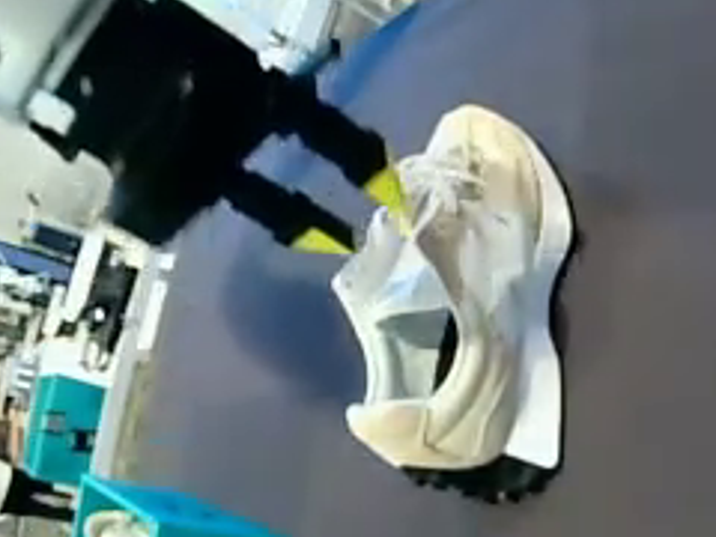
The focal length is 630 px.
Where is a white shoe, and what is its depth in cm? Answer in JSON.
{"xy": [472, 272], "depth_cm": 36.2}
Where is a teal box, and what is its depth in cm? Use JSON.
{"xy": [67, 407], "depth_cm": 145.2}
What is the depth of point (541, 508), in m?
0.376
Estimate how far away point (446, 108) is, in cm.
57.8
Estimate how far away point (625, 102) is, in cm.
41.0
